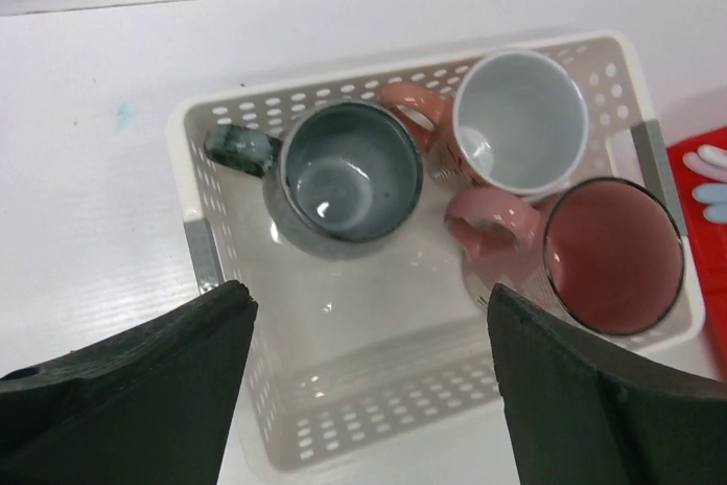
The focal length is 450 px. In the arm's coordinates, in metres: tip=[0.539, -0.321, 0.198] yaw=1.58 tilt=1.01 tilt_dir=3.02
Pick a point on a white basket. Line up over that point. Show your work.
White basket: pixel (371, 360)
Where the gripper would land: (326, 289)
Error right in the picture ≈ 0.034 m
Error up in the picture ≈ -0.049 m
Picture right, in the arm's axes = (cos(yaw), sin(yaw)) = (cos(1.58), sin(1.58)) = (-0.009, 1.000)
Picture up, in the arm's axes = (-sin(yaw), cos(yaw)) = (-1.000, -0.009)
Move = error right * picture right + error up * picture up = 0.034 * (-0.009, 1.000) + (-0.049) * (-1.000, -0.009) = (0.049, 0.034) m
Target = tip + move = (0.539, -0.321) + (0.049, 0.034) = (0.588, -0.287) m
Distance to move = sqrt(0.049^2 + 0.034^2) = 0.060 m
Lined up already (within 0.02 m)? 0.060 >= 0.02, so no
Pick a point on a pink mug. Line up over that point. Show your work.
Pink mug: pixel (583, 250)
Where the gripper would land: (326, 289)
Error right in the picture ≈ 0.136 m
Error up in the picture ≈ 0.024 m
Picture right, in the arm's axes = (cos(yaw), sin(yaw)) = (cos(1.58), sin(1.58)) = (-0.009, 1.000)
Picture up, in the arm's axes = (-sin(yaw), cos(yaw)) = (-1.000, -0.009)
Move = error right * picture right + error up * picture up = 0.136 * (-0.009, 1.000) + 0.024 * (-1.000, -0.009) = (-0.025, 0.136) m
Target = tip + move = (0.539, -0.321) + (-0.025, 0.136) = (0.514, -0.185) m
Distance to move = sqrt((-0.025)^2 + 0.136^2) = 0.138 m
Lined up already (within 0.02 m)? 0.138 >= 0.02, so no
